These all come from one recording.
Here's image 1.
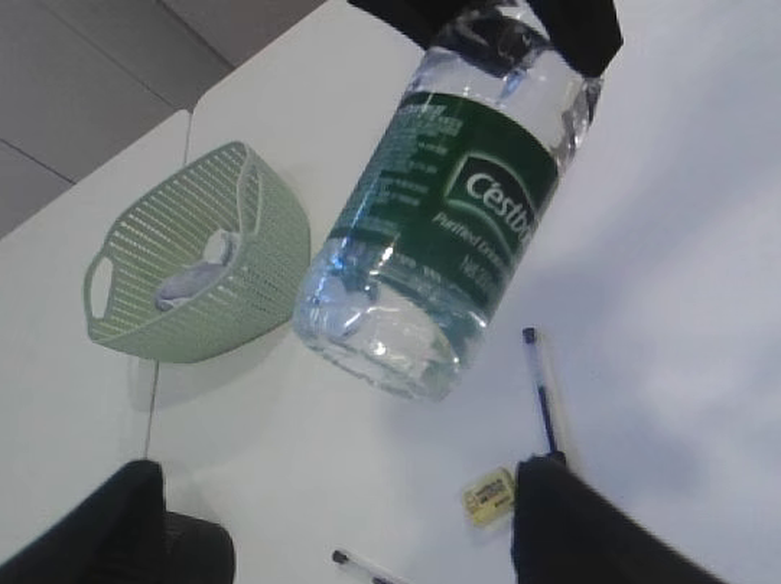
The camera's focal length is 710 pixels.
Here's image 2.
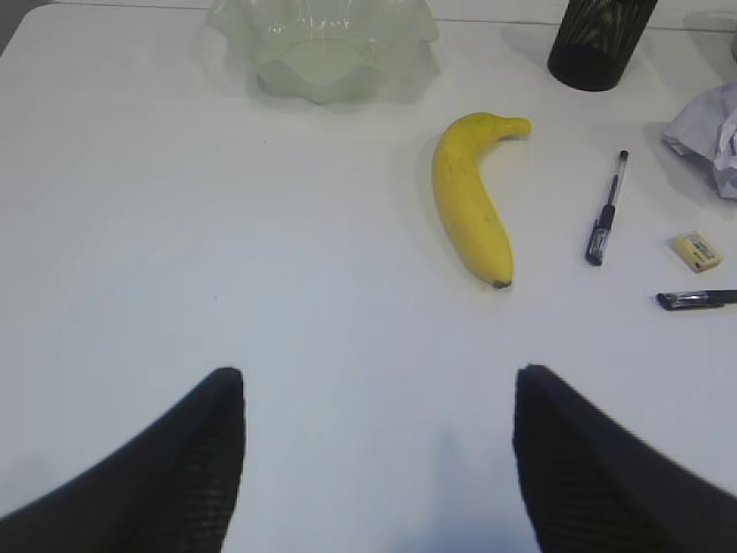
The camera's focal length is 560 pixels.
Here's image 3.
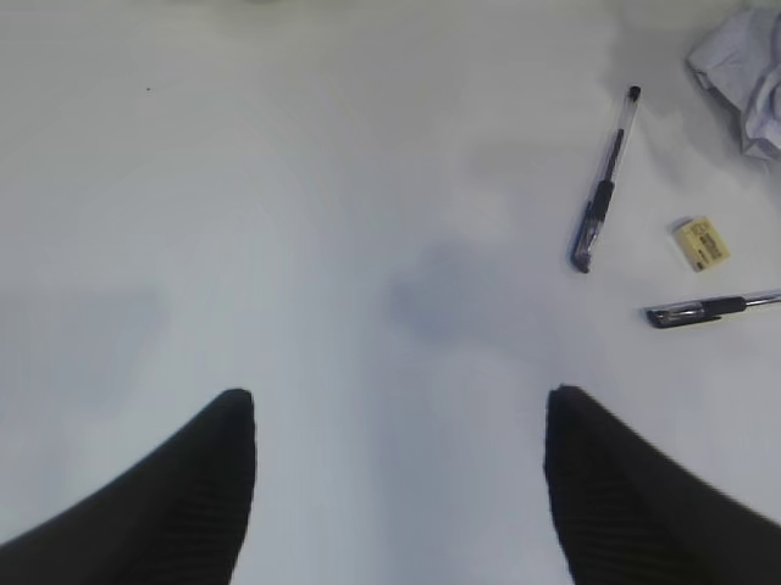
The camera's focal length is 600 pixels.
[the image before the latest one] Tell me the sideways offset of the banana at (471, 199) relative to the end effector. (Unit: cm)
Right: 7.5 centimeters

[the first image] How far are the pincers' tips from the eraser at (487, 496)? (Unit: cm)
32.0 centimeters

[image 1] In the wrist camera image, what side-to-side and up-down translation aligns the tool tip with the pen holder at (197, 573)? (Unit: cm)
Left: 9.7 centimeters and down: 28.6 centimeters

